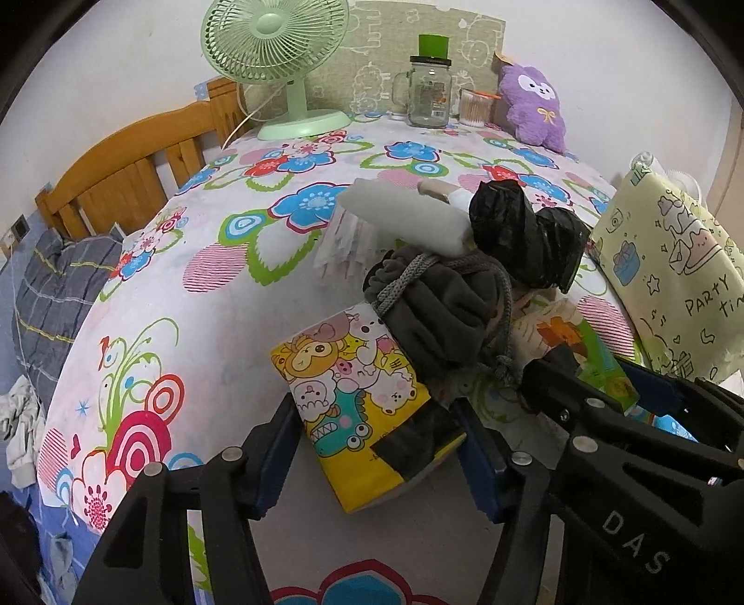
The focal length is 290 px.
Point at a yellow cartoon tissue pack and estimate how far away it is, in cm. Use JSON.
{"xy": [375, 429], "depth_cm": 9.3}
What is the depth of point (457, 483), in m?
0.103
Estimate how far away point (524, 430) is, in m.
0.115
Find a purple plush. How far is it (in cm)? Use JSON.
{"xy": [538, 123], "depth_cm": 37.1}
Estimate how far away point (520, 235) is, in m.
0.112
